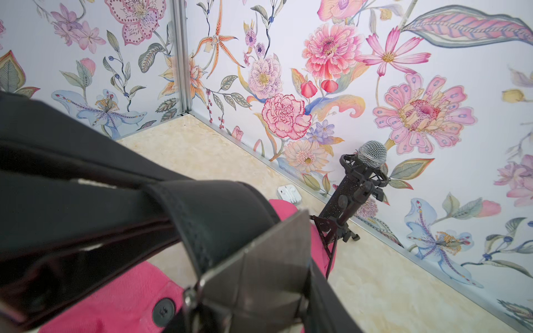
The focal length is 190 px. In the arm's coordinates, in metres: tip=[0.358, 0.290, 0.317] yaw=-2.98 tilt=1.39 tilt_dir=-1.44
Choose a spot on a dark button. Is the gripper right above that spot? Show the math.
Dark button: pixel (163, 312)
Going straight down, the gripper lands at: (261, 265)
Offset right in the picture ≈ -0.103 m
Offset up in the picture ≈ 0.048 m (measured in the arm's xy plane; from this camera angle, the point appears below the landing spot)
Picture right, in the arm's axes = (cos(yaw), sin(yaw)) = (cos(-2.98), sin(-2.98)) = (-0.987, -0.161)
Picture up, in the arm's axes = (-sin(yaw), cos(yaw)) = (0.161, -0.987)
Move = offset right * picture right + offset up * picture up = -0.103 * (-0.987, -0.161) + 0.048 * (0.161, -0.987) = (0.109, -0.031) m
New position = tip + move = (0.358, 0.290) + (0.109, -0.031) = (0.467, 0.259) m
Distance to move = sqrt(0.109^2 + (-0.031)^2) = 0.113 m
Lined up (within 0.02 m)? 0.113 >= 0.02, so no
